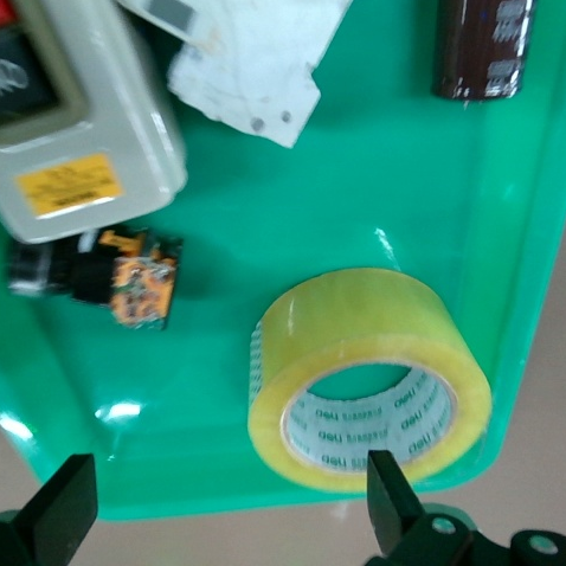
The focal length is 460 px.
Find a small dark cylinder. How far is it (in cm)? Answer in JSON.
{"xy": [484, 46], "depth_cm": 14.0}
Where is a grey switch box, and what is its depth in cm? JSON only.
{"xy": [36, 116], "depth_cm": 12.8}
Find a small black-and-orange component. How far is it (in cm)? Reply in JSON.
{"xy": [111, 276], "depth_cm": 18.7}
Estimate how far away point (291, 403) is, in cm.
20.3
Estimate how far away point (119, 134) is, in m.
0.13
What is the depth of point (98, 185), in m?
0.14
